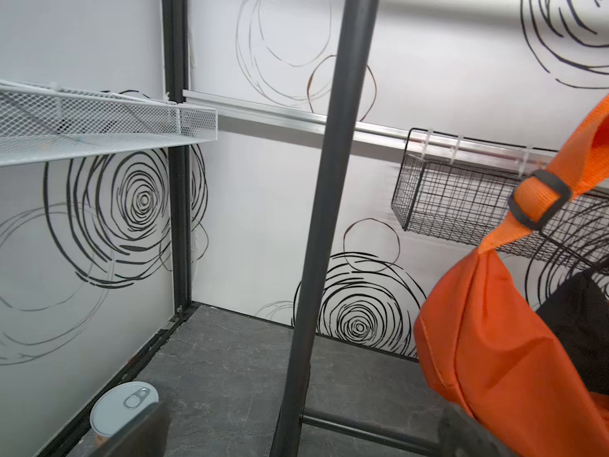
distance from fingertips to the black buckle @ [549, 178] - 198 millimeters
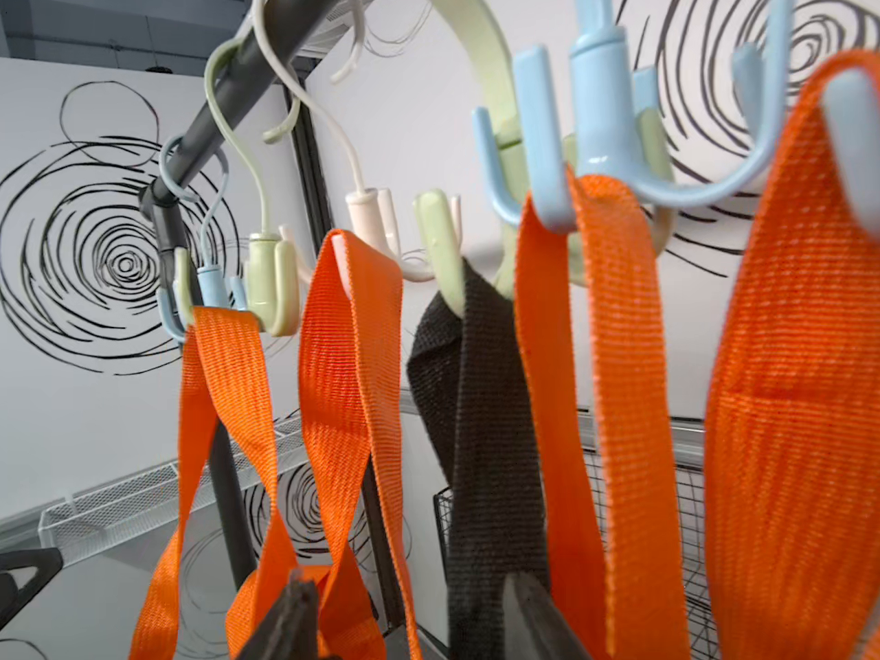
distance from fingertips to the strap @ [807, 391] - 95 millimeters
